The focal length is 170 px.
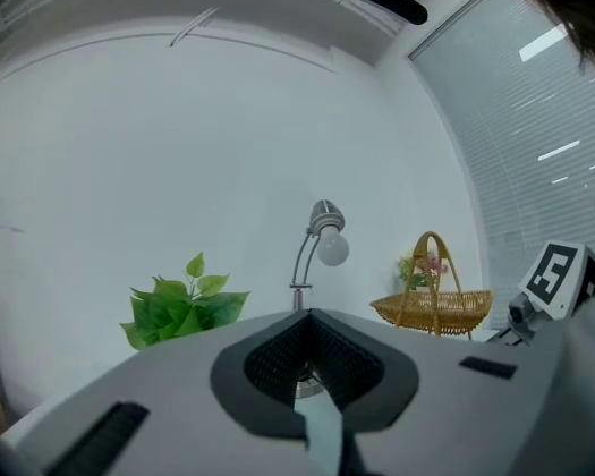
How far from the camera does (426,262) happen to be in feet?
0.72

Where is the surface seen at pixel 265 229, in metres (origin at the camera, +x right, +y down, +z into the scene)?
(-0.090, -0.024, 0.482)

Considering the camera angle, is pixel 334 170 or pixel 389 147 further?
pixel 389 147

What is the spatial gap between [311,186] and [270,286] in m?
0.34

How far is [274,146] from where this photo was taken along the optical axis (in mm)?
532

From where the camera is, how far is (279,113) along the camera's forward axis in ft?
1.84

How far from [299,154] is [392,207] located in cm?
47.0

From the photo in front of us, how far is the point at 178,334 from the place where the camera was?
182 millimetres

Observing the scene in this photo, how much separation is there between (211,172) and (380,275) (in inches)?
26.52

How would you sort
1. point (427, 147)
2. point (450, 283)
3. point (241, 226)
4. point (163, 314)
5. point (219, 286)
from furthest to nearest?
point (427, 147)
point (450, 283)
point (241, 226)
point (219, 286)
point (163, 314)

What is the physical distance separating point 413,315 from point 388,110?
4.047ft

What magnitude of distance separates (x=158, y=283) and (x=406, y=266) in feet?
2.18

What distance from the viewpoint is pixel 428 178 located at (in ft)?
2.25

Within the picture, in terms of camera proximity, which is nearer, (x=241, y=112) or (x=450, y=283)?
(x=241, y=112)

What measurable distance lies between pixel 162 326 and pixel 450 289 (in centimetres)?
93.7

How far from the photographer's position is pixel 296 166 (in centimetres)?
54.9

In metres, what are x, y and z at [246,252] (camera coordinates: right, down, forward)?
(-0.137, 0.039, 0.453)

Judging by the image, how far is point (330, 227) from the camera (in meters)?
0.26

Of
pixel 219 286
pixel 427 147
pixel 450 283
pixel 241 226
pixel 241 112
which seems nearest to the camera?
pixel 219 286

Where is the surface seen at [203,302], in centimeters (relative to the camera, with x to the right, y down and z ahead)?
(-15.5, 10.6, 25.7)

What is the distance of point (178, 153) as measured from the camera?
1.367 ft

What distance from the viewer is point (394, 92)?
83.2 centimetres

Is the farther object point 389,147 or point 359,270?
point 389,147
